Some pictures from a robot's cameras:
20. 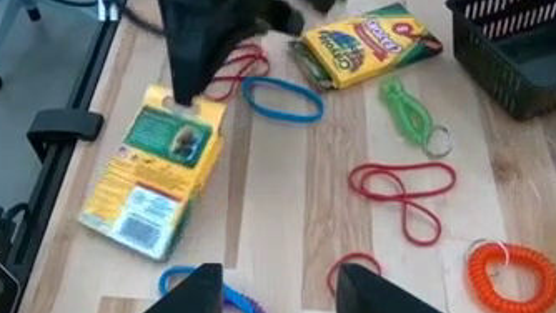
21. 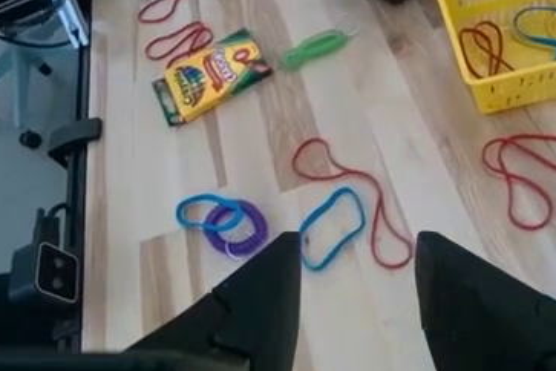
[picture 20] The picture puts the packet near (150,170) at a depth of 38.0 centimetres.
